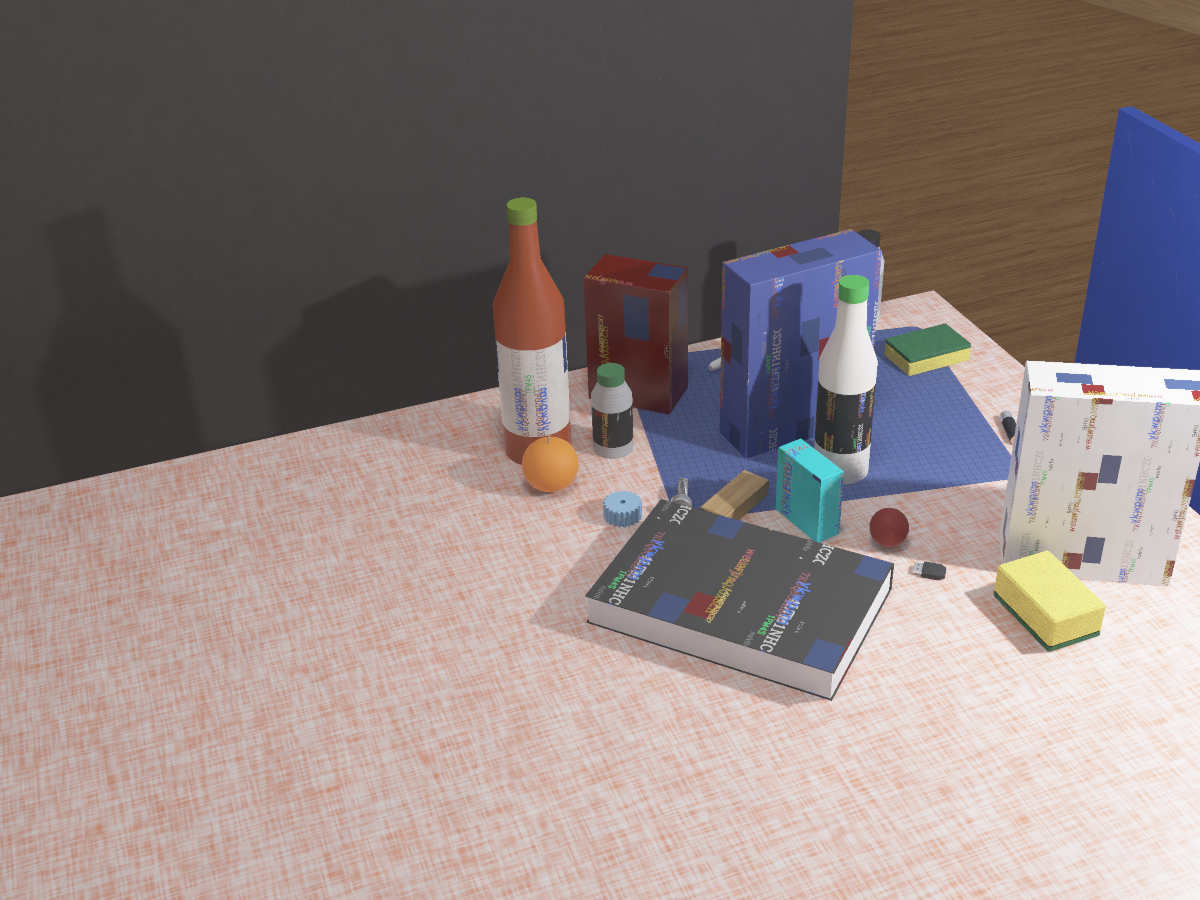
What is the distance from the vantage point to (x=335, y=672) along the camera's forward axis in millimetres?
1384

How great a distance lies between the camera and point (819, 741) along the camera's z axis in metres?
1.292

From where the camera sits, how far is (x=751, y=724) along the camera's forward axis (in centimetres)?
131.1

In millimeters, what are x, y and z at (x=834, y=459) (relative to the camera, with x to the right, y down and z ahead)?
(251, 10, 1584)

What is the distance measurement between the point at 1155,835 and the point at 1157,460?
353mm

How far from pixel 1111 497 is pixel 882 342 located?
1.626 ft

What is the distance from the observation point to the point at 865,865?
118.0cm

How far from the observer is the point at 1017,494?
4.635 ft

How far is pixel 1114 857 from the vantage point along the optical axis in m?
1.178

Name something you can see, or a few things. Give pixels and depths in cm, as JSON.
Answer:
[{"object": "bottle", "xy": [612, 413], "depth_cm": 161.9}]

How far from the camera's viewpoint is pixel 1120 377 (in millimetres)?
1367

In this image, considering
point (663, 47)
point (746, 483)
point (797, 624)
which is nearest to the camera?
point (797, 624)

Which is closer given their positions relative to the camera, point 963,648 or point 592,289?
point 963,648

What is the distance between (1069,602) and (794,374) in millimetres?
396

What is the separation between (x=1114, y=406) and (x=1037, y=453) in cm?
8.3

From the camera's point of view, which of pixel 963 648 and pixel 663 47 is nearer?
pixel 963 648

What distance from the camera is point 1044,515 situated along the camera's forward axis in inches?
55.96

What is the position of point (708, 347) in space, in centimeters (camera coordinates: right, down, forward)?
(13.5, -12.8, 184.5)
